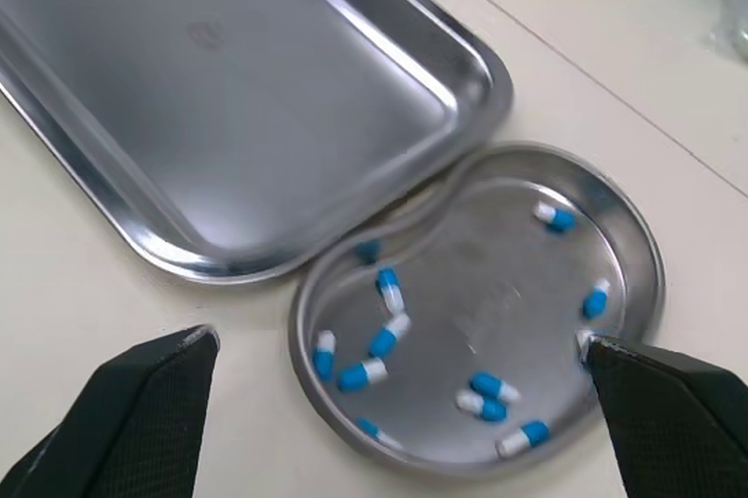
Input: Scanning the image like a line of English text, which would you come to first, the blue-white capsule at (532, 432) or the blue-white pill at (395, 329)?
Output: the blue-white pill
Input: Claim one: the blue-white capsule at (532, 432) sits left of the blue-white pill at (395, 329). Claim two: the blue-white capsule at (532, 432) sits right of the blue-white pill at (395, 329). Which claim is true, the second claim or the first claim?
Output: the second claim
